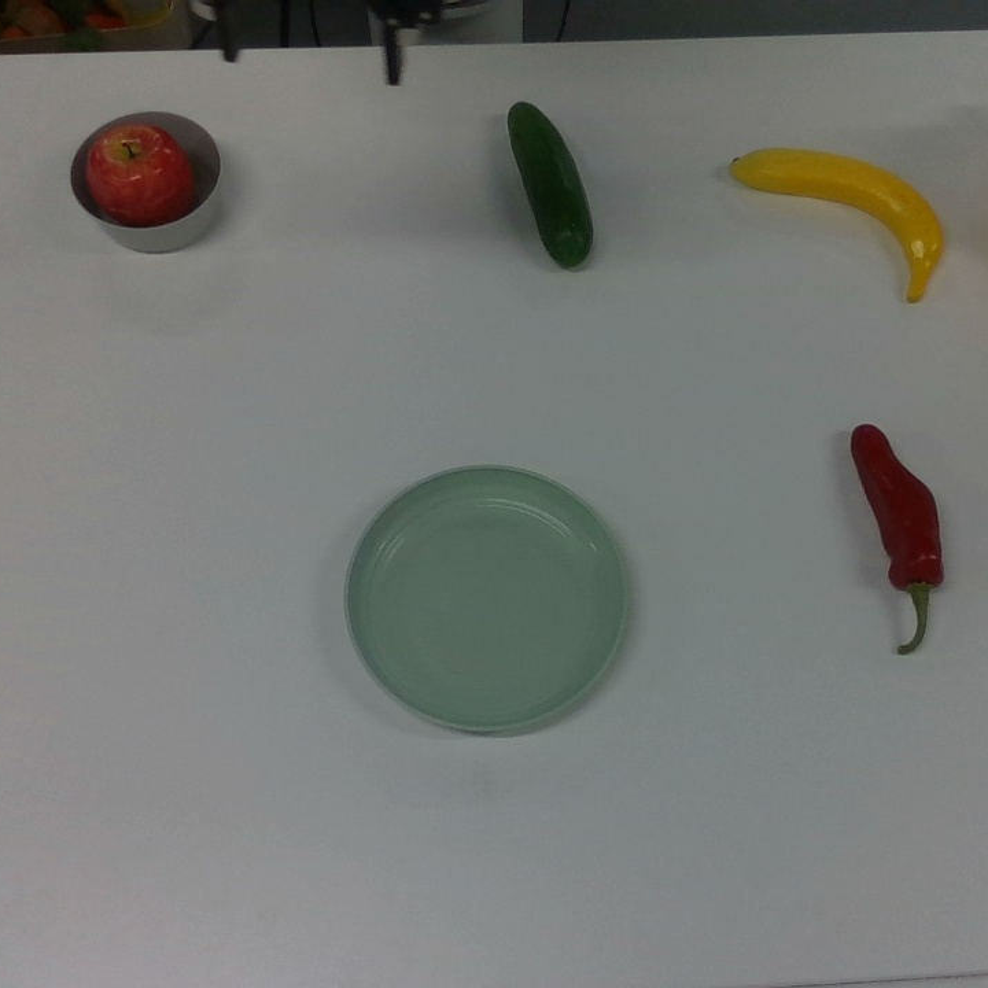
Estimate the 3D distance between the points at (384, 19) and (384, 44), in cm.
1.7
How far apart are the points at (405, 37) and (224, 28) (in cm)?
10.0
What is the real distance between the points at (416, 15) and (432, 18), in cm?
0.9
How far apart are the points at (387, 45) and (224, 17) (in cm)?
9.0
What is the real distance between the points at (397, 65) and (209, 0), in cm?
10.4
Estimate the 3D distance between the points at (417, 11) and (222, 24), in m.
0.111
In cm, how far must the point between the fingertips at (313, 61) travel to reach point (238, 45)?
4.3
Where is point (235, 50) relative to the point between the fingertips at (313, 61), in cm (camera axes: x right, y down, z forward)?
-4.3, -0.5, -0.3
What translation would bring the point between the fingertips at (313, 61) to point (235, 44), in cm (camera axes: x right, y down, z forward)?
-4.3, -0.8, -0.5
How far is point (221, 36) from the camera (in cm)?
67.1
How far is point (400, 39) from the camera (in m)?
0.662
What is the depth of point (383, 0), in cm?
63.6
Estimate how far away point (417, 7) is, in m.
0.636
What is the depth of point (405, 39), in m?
0.661
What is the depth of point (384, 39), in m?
0.658
